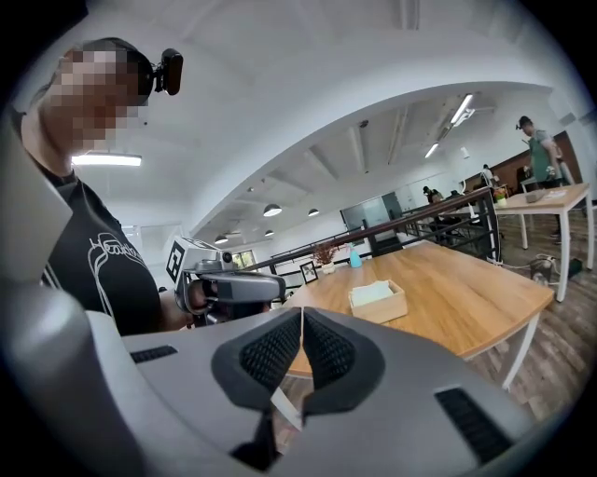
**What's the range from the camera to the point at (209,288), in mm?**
The camera is 164 millimetres from the point at (209,288).

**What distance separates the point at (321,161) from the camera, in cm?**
Around 490.4 centimetres.

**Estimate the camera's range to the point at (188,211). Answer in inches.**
114.3 inches from the camera.

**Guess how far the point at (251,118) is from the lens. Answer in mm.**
Somewhere near 1792 millimetres.

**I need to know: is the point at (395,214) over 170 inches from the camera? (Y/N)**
Y

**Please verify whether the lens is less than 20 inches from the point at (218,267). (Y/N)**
Y

